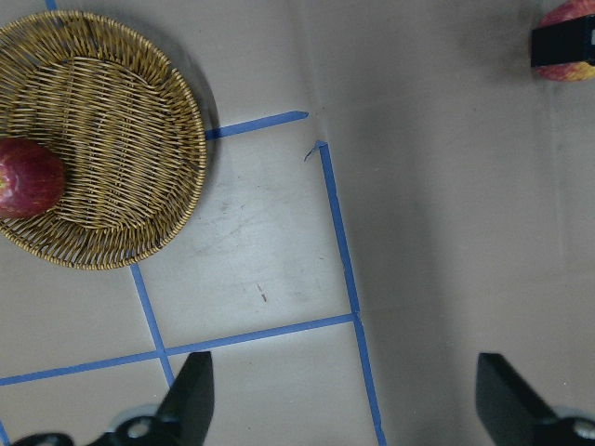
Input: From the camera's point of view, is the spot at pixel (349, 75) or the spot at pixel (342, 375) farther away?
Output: The spot at pixel (342, 375).
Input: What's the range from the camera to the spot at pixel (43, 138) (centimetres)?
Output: 44.1 cm.
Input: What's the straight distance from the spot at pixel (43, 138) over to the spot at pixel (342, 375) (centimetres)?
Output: 42.0 cm.
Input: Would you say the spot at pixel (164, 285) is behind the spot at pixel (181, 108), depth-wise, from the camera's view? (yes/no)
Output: Yes.
